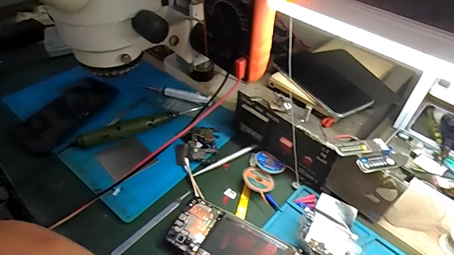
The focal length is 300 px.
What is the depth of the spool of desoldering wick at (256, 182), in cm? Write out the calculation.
Edge pixels: (247, 167), (267, 203)
Real span across the line of sight: about 5.8 cm
Apparent span = sqrt((267 - 247)^2 + (203 - 167)^2) = 41 px
Depth = focal length * real span / apparent span = 300 * 5.8 / 41 = 42.4 cm
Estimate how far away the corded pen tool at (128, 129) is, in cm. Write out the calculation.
Edge pixels: (68, 144), (201, 108)
Real span across the line of sight: about 21.8 cm
Apparent span = sqrt((201 - 68)^2 + (144 - 108)^2) = 138 px
Depth = focal length * real span / apparent span = 300 * 21.8 / 138 = 47.4 cm
